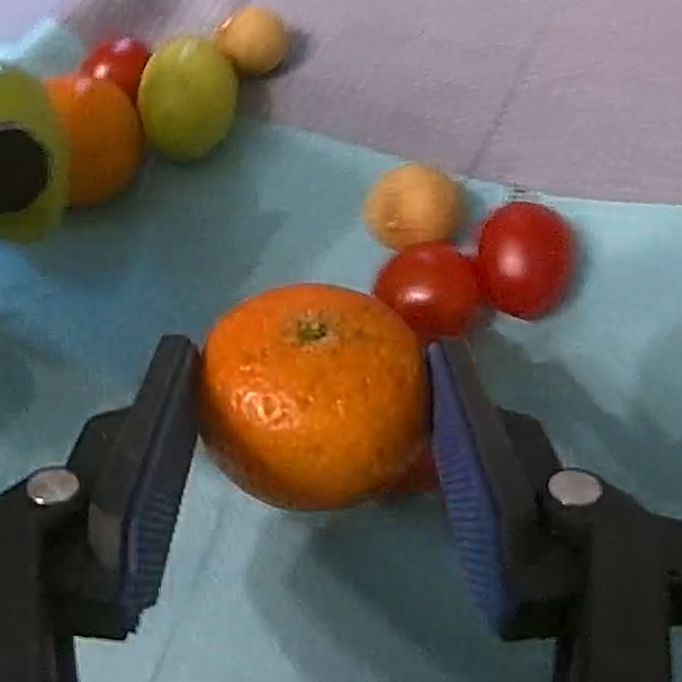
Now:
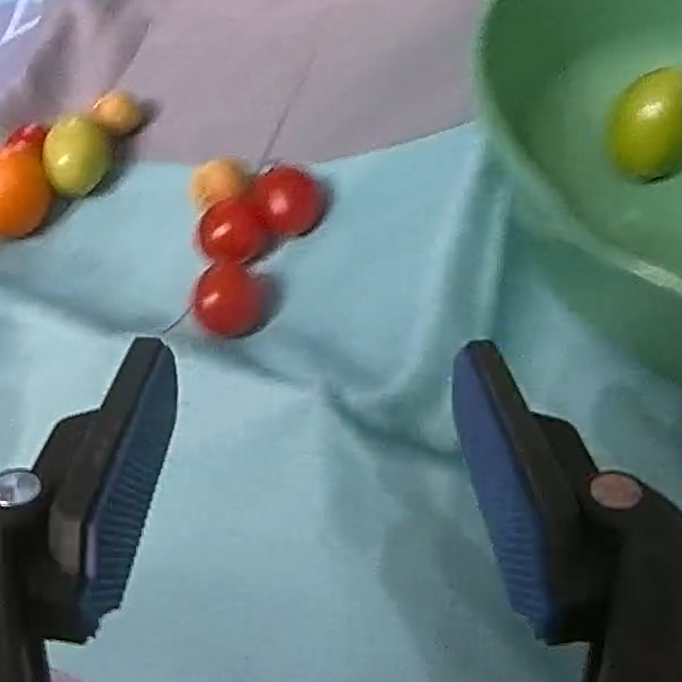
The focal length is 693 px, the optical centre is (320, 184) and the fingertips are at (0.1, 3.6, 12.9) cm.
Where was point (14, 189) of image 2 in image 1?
[93, 133]
